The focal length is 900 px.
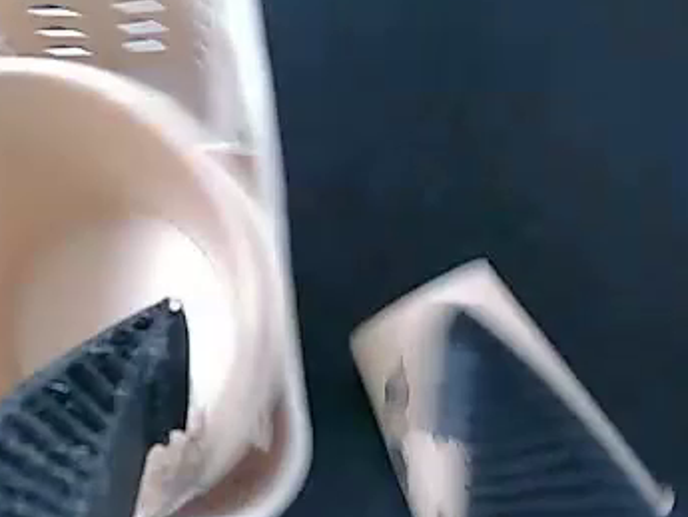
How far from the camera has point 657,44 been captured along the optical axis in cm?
35.8

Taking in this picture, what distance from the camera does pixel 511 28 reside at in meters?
0.350

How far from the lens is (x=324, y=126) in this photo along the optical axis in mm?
335

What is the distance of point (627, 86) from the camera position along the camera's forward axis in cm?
35.5

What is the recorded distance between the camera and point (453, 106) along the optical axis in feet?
1.127

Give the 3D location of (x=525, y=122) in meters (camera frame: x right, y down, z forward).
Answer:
(0.068, -0.051, 0.347)

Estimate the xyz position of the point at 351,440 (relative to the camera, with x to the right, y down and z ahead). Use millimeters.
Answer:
(2, 63, 326)

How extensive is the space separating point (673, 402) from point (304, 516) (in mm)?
139

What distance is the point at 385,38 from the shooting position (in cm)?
34.1

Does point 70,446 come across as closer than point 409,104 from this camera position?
Yes

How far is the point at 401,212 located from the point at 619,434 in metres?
0.109

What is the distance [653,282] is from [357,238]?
0.110 metres

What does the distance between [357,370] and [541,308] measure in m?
0.071

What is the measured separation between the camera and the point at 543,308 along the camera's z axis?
34.2 cm

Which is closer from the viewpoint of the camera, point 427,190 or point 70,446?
point 70,446

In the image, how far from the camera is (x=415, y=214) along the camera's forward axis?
13.28 inches

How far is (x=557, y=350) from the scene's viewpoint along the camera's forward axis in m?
0.341

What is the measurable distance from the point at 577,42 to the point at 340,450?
17.7 centimetres

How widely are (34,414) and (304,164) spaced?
23.5cm

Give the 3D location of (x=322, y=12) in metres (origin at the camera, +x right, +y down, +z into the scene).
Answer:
(-0.008, -0.093, 0.338)
